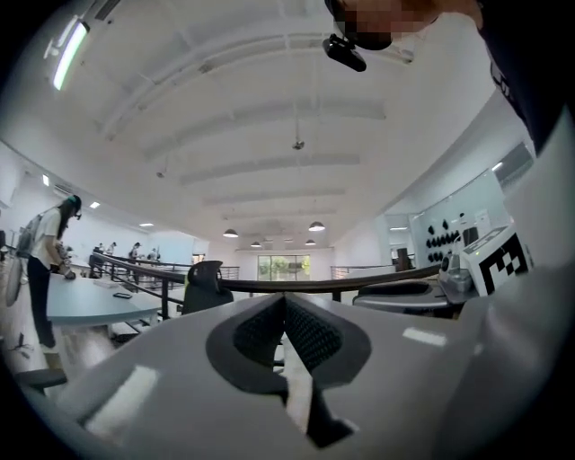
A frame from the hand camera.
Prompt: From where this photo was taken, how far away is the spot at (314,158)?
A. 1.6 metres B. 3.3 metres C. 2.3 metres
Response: B.

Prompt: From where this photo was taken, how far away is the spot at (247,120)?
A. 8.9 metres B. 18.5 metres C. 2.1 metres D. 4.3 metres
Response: C.

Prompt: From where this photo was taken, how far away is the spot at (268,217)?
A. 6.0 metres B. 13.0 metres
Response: A.

